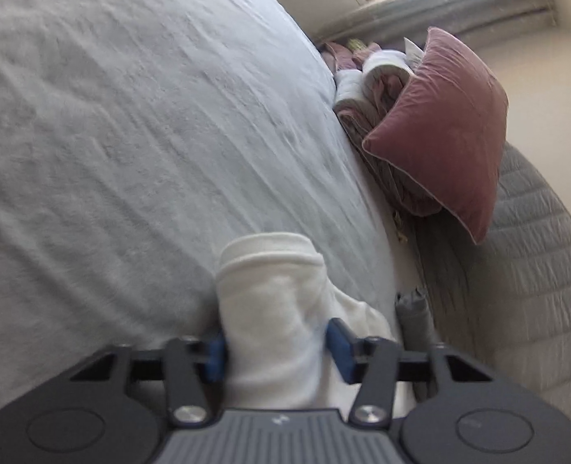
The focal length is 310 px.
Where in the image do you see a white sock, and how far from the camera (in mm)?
(271, 291), 139 mm

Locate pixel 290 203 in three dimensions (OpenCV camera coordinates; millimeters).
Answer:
(5, -28, 297)

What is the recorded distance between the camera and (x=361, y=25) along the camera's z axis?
1760mm

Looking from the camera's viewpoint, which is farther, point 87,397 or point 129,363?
point 129,363

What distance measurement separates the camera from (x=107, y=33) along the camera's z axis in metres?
0.152

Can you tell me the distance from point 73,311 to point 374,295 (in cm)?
40.0

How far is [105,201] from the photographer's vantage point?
0.119 metres

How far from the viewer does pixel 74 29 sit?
126 mm

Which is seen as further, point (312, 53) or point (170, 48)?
point (312, 53)

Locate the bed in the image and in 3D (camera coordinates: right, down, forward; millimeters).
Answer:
(98,126), at (-95, -55, 129)

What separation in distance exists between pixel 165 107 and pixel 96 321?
0.487 ft

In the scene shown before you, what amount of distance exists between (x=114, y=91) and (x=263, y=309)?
0.491ft

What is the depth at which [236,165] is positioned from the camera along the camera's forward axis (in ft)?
0.774

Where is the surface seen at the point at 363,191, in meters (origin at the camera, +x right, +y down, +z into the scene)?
(0.168, -0.089, 0.647)

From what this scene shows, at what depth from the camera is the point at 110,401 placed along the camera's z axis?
56 mm

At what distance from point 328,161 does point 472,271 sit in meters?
0.620

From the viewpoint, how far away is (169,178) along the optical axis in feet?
0.538

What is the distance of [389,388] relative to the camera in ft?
0.231

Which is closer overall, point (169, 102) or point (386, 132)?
point (169, 102)
